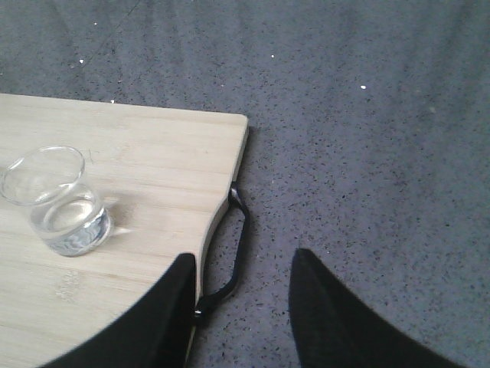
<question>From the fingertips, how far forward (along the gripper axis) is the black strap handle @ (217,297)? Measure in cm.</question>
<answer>9.7 cm.</answer>
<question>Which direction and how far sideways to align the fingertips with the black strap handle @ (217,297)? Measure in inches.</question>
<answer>Left 0.7 in.</answer>
